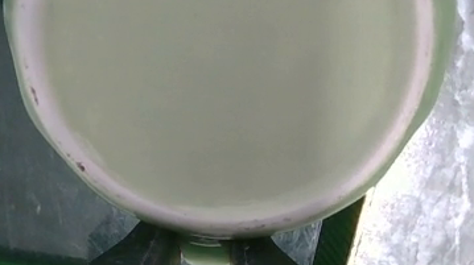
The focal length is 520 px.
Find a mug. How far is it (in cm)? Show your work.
Location: (230, 5)
Edge pixels: (9, 39), (453, 39)
Span in the image = 453 - 9 = 444 px
Actual span ≈ 8.2 cm
Depth = focal length × actual span / span in the image = 520 × 8.2 / 444 = 9.6 cm
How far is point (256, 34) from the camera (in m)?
0.094
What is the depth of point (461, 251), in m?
0.208
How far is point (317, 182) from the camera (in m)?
0.101
